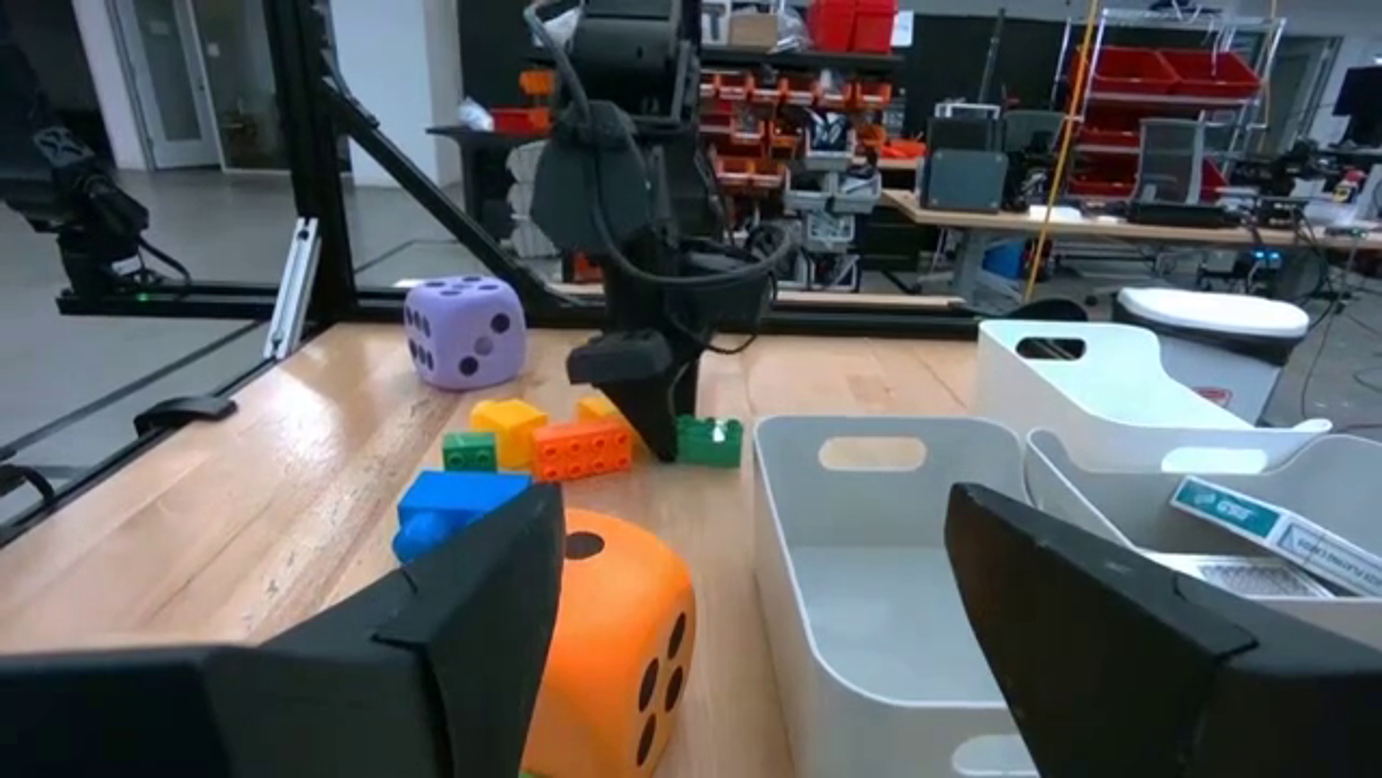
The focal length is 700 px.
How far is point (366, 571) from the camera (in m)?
0.358
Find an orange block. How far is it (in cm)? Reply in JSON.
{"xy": [584, 450], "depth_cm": 45.3}
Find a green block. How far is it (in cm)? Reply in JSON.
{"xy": [707, 435], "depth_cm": 47.4}
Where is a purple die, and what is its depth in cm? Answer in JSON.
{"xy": [463, 312], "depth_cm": 54.8}
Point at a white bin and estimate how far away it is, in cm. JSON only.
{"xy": [895, 712], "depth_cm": 19.0}
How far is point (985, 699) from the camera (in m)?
0.296
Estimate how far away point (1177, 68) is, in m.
4.406
